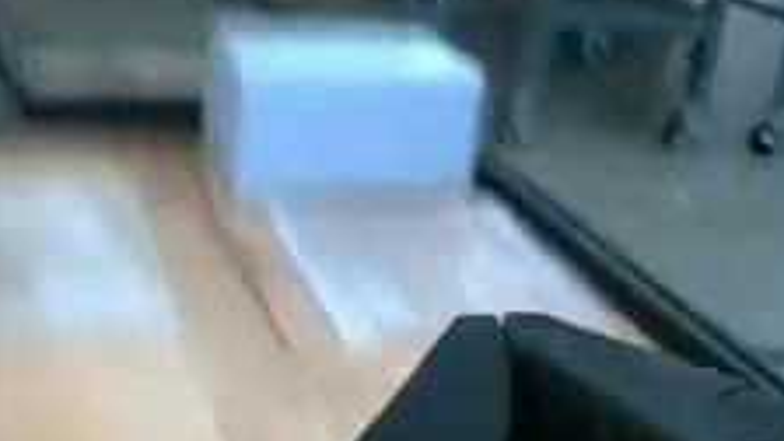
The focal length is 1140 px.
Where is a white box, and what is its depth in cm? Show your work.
Location: (337, 99)
Edges: (204, 106), (481, 106)
Span in the image = 481 - 204 = 277 px
Actual span ≈ 17.2 cm
Distance from the camera = focal length × actual span / span in the image = 1140 × 17.2 / 277 = 70.8 cm
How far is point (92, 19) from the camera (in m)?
3.693
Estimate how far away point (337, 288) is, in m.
0.569
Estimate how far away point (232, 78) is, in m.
0.679
